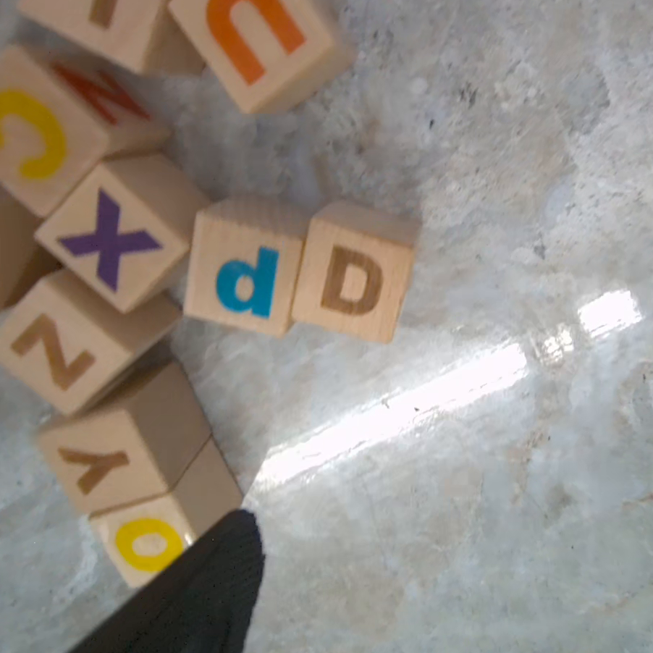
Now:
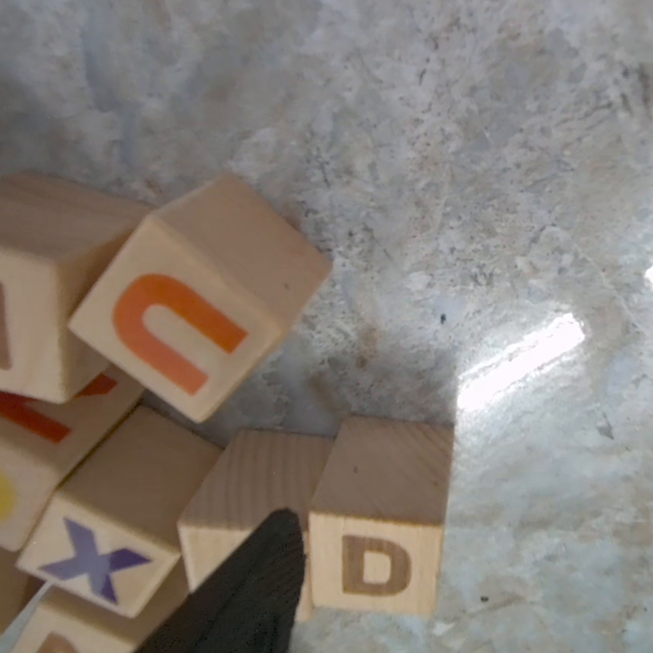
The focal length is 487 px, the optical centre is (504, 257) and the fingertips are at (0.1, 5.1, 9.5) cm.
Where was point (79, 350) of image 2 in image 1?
[166, 31]
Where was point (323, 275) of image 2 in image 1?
[349, 63]
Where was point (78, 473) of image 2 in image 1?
[118, 160]
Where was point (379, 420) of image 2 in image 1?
[364, 205]
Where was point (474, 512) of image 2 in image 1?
[424, 314]
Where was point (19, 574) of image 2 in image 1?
[32, 246]
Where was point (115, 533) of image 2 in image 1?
[140, 213]
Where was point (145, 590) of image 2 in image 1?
[145, 281]
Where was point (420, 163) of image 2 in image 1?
out of view
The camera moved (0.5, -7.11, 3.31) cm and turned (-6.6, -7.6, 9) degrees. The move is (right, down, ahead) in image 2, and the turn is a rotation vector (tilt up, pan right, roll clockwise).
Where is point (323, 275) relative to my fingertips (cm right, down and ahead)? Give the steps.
Same point in image 1: (349, 63)
Lens distortion: small
Without the rotation = (349, 63) rotated by (6.6, 7.6, -9) degrees = (379, 26)
Disparity in y = 26 − 275 = -249 px
Pixels from centre = 26 − 257 = -231 px
Depth = (focal length × move down − pixels from centre × move ahead) ÷ disparity = (487 × (-7.11) − (-231) × 3.31) ÷ (-249) = (-3462.57 − (-764.61)) ÷ (-249) = -2697.96 ÷ (-249) = 10.8 cm
Right of the camera = (x − centre x) × depth ÷ focal length = (323 − 504) × 10.8 ÷ 487 = -4.0 cm
Down from the camera = (y − centre y) × depth ÷ focal length = (275 − 257) × 10.8 ÷ 487 = 0.4 cm
Offset = (right, down, depth) − fingertips = (-4.0, 0.4, 10.8) − (0.1, 5.1, 9.5) = (-4.1, -4.7, 1.3) cm
Between the fingers? no
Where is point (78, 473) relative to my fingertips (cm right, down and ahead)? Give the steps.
Same point in image 1: (118, 160)
Lens distortion: small
Without the rotation = (118, 160) rotated by (6.6, 7.6, -9) degrees = (193, 165)
Disparity in y = 165 − 473 = -308 px
Pixels from centre = 165 − 257 = -92 px
Depth = (focal length × move down − pixels from centre × move ahead) ÷ disparity = (487 × (-7.11) − (-92) × 3.31) ÷ (-308) = (-3462.57 − (-304.52)) ÷ (-308) = -3158.05 ÷ (-308) = 10.3 cm
Right of the camera ≈ -9.0 cm
Down from the camera ≈ 4.3 cm
Offset = (right, down, depth) − fingertips = (-9.0, 4.3, 10.3) − (0.1, 5.1, 9.5) = (-9.1, -0.8, 0.8) cm
Between the fingers? no
